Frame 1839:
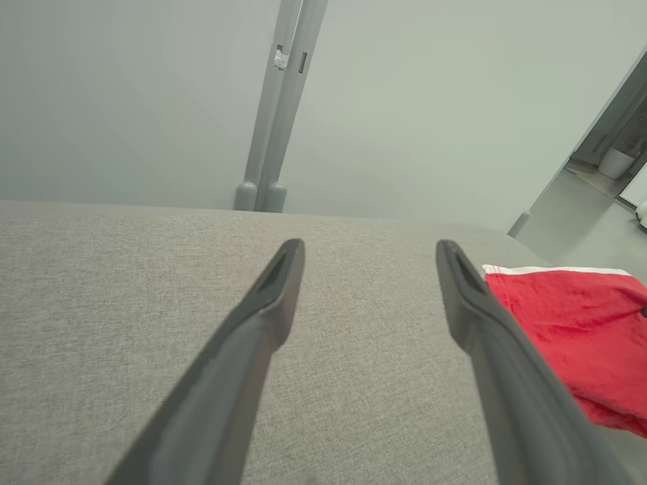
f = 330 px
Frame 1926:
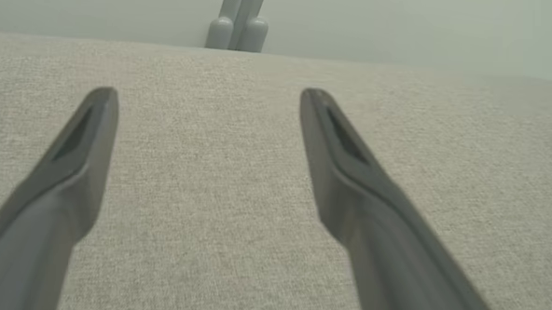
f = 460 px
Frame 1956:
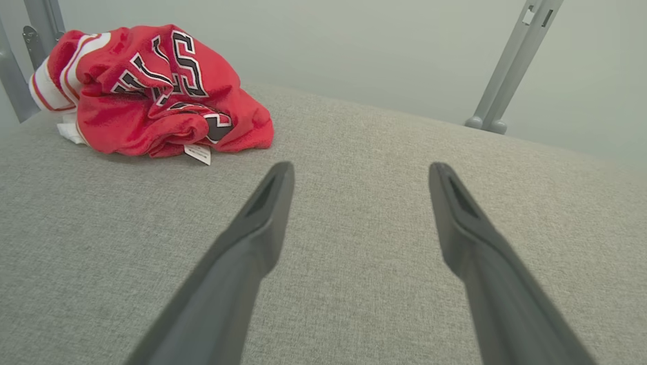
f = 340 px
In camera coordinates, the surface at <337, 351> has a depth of twenty-one centimetres.
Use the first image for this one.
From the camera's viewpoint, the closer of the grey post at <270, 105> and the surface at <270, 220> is the surface at <270, 220>.
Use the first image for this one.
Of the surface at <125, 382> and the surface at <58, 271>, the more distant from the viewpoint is the surface at <58, 271>.
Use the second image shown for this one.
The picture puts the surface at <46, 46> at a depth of thirty-one centimetres.
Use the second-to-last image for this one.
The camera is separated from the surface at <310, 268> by twenty-five centimetres.
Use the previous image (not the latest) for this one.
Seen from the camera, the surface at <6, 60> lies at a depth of twenty-eight centimetres.
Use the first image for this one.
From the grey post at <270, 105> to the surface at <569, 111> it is eighty-four centimetres.
